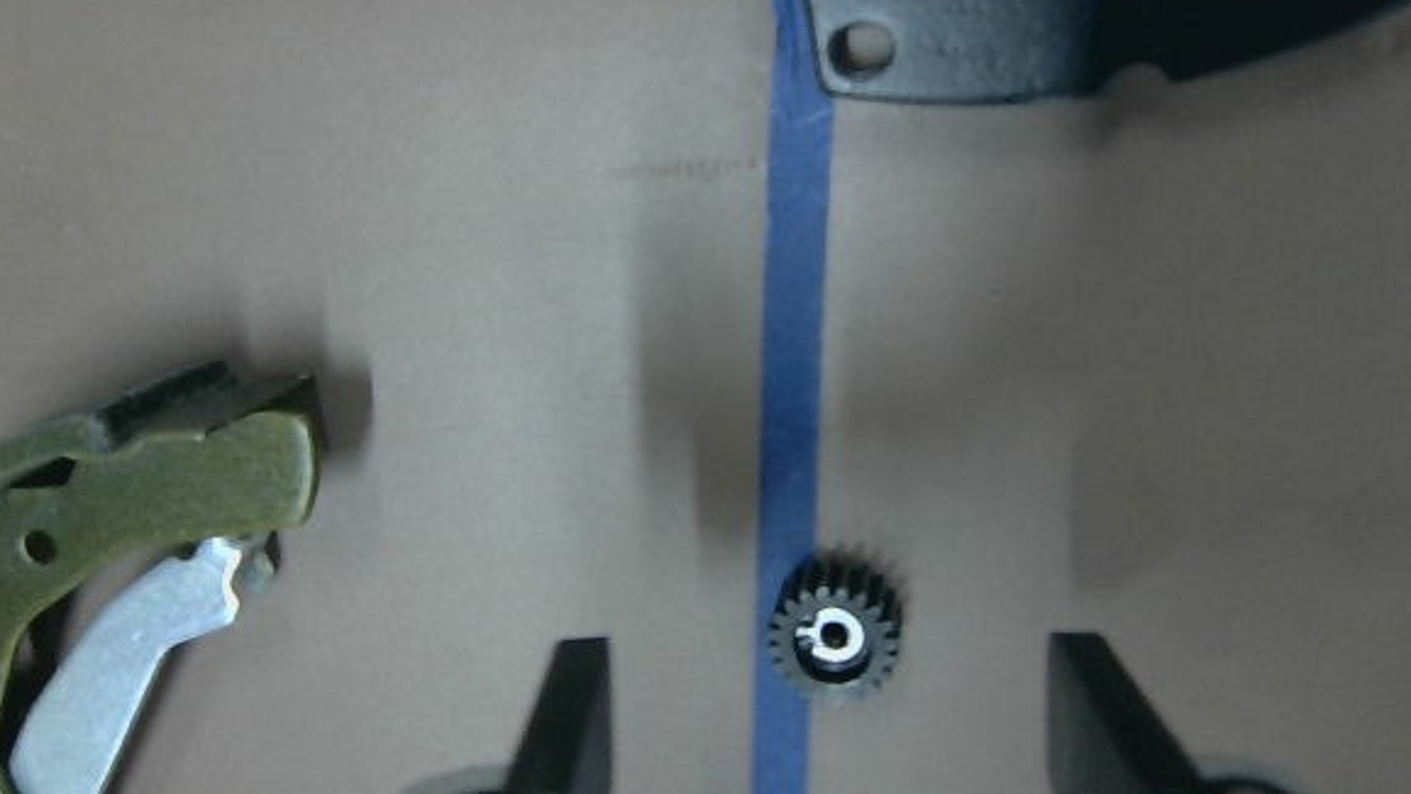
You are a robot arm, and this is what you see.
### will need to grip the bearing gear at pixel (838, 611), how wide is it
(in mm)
~22 mm.

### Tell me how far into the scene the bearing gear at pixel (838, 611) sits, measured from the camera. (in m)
~0.187 m.

